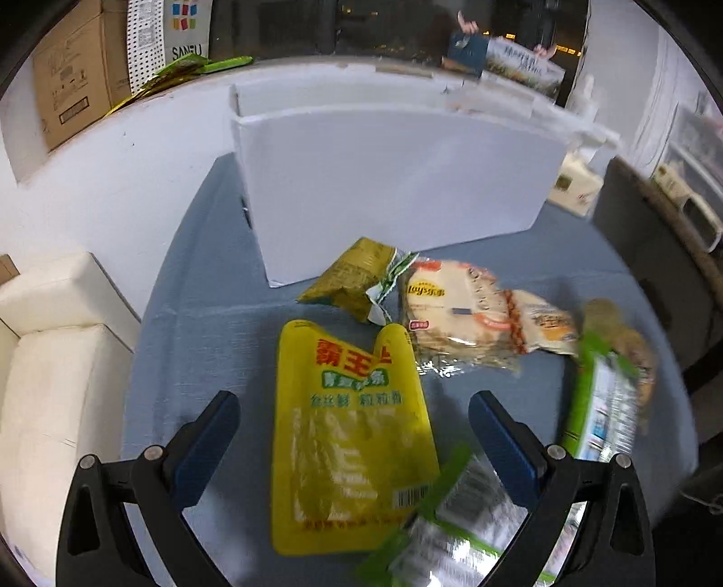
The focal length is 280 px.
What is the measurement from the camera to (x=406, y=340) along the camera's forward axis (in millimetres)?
152

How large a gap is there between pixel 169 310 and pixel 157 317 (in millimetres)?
11

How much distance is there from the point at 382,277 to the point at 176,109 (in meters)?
0.398

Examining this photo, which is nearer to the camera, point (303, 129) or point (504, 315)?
point (303, 129)

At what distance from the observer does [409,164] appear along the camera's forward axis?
0.475ft

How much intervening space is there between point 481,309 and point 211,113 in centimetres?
41.9

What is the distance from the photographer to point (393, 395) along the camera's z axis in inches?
5.06

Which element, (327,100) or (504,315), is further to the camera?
(327,100)

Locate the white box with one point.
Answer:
(393, 181)

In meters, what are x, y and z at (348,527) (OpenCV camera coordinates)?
(-0.004, 0.101, 0.103)

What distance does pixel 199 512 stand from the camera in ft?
0.333

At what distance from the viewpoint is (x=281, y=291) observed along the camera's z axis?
18.8cm

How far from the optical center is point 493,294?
177mm

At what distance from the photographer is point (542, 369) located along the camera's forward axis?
0.537 ft

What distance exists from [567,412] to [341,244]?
0.199 metres

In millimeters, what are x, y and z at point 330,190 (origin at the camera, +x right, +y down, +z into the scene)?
(-14, -68, 142)

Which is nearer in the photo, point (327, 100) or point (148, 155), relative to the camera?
point (327, 100)

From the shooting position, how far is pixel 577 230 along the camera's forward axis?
11.19 inches
